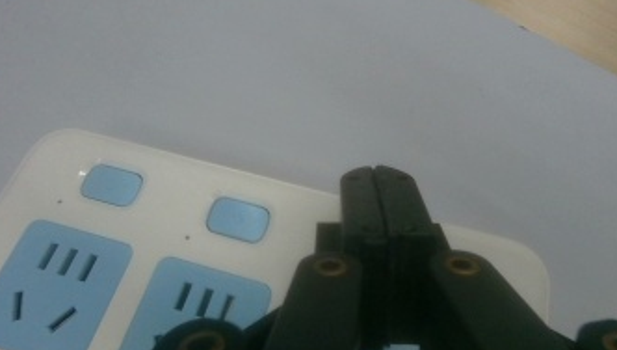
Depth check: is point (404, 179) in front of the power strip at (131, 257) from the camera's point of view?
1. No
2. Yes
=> 2.
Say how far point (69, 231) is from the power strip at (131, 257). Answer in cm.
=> 2.1 cm
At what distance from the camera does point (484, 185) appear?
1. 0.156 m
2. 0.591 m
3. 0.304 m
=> 1.
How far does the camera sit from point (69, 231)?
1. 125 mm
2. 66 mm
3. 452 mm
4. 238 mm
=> 1.
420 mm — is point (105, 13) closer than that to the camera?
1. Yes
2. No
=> 1.
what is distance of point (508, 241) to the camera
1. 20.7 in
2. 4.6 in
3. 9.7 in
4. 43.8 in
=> 2.
